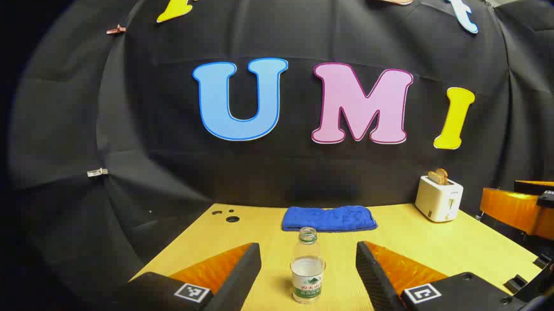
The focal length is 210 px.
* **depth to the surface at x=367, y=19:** 51.2 centimetres
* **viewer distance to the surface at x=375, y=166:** 69.7 centimetres
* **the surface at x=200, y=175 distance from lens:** 79.0 centimetres
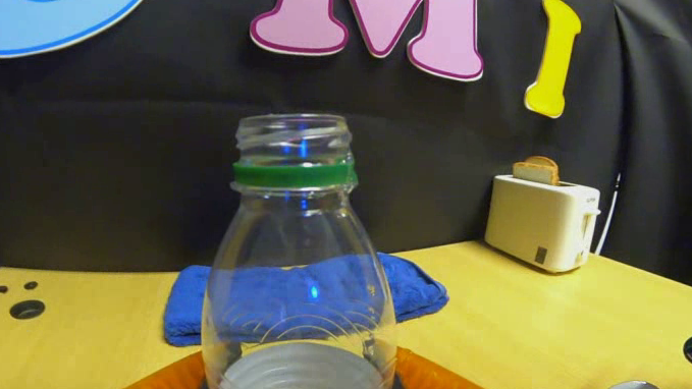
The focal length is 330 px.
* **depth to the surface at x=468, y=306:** 40.0 centimetres
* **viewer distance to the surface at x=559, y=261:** 48.0 centimetres
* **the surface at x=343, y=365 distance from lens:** 7.8 centimetres
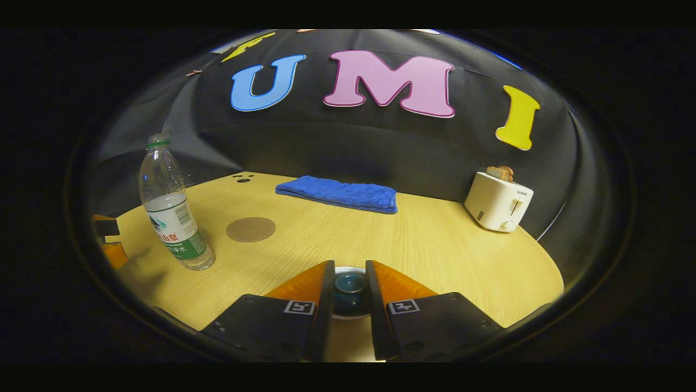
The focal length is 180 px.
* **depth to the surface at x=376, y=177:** 57.0 centimetres
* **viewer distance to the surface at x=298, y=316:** 6.0 centimetres
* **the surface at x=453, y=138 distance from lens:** 42.7 centimetres
